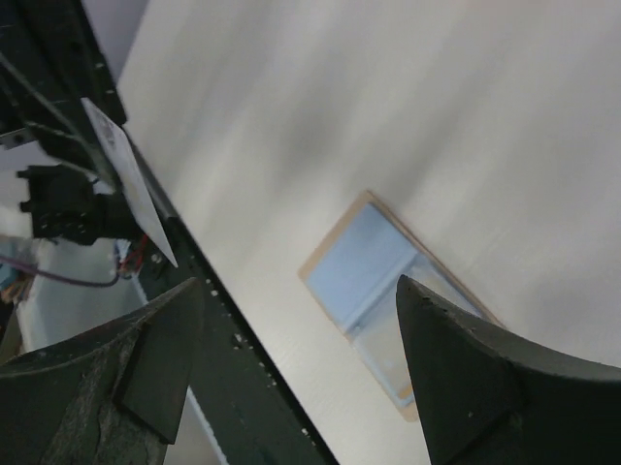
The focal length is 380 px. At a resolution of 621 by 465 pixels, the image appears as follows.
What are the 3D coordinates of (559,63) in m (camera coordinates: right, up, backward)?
(0.160, 0.111, -0.241)

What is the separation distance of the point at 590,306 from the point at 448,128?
151 millimetres

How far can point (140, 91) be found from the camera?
23.85 inches

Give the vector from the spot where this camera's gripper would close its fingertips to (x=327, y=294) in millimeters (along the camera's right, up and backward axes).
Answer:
(19, -32, -193)

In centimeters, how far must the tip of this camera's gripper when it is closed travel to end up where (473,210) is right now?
17.4

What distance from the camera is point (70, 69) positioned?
0.211 m

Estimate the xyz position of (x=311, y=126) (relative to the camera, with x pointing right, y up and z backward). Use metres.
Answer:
(0.002, 0.106, -0.370)

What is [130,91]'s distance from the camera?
62.6cm

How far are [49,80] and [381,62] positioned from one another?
0.803 feet

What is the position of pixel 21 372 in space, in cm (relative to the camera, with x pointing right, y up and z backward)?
(-4.7, -2.2, -6.1)

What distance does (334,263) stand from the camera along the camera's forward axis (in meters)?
0.338

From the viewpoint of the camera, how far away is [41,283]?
0.827m

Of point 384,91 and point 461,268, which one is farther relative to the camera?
point 384,91

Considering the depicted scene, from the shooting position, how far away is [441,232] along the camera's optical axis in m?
0.283

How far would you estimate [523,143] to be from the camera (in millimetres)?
252

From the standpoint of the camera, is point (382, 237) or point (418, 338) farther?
point (382, 237)

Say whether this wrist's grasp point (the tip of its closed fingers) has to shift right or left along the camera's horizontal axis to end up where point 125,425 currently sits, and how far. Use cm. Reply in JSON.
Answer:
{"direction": "left", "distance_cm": 3.7}

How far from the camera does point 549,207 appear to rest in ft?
0.787

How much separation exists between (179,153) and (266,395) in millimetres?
333

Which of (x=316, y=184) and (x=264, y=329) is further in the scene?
(x=264, y=329)

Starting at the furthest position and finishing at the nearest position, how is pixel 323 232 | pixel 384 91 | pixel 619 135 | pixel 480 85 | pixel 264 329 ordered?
1. pixel 264 329
2. pixel 323 232
3. pixel 384 91
4. pixel 480 85
5. pixel 619 135

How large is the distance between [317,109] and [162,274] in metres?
0.311

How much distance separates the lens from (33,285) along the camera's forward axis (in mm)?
855

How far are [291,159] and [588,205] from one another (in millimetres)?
251

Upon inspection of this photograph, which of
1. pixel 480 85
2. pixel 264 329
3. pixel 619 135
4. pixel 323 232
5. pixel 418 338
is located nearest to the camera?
pixel 418 338

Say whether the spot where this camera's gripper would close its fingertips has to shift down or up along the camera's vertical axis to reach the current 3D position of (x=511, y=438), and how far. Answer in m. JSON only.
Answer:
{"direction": "down", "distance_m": 0.017}

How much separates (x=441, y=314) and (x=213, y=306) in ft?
1.240
